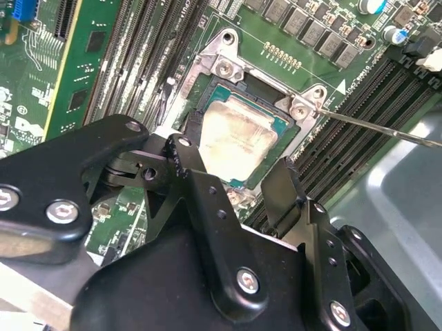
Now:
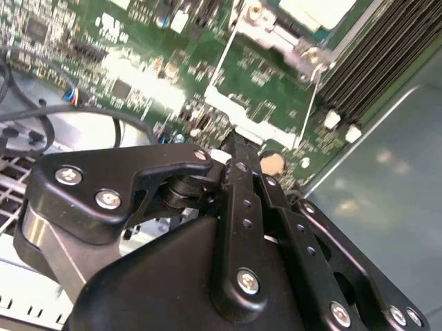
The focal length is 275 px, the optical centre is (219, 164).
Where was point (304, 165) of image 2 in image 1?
hidden
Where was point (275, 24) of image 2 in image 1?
hidden
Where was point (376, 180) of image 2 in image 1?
hidden
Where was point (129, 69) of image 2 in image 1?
hidden
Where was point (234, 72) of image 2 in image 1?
hidden
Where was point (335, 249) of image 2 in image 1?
on the gripper
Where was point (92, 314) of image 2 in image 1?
on the gripper
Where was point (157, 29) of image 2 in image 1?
hidden
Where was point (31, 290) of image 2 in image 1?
out of view
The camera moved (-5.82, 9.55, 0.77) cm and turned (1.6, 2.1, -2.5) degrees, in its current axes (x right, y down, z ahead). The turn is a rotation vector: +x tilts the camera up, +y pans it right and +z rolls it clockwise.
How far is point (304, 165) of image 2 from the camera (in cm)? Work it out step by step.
In image 1: hidden, so can't triangulate
Depth: about 21.9 cm
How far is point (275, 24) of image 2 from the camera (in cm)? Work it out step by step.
In image 1: hidden, so can't triangulate
Depth: about 16.2 cm
